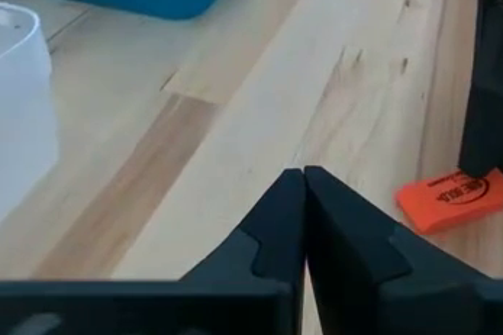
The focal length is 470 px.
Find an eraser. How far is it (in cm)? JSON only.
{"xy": [455, 197], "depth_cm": 19.2}
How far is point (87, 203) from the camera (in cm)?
19.5
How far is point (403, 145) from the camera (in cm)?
22.2
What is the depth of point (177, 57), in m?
0.28
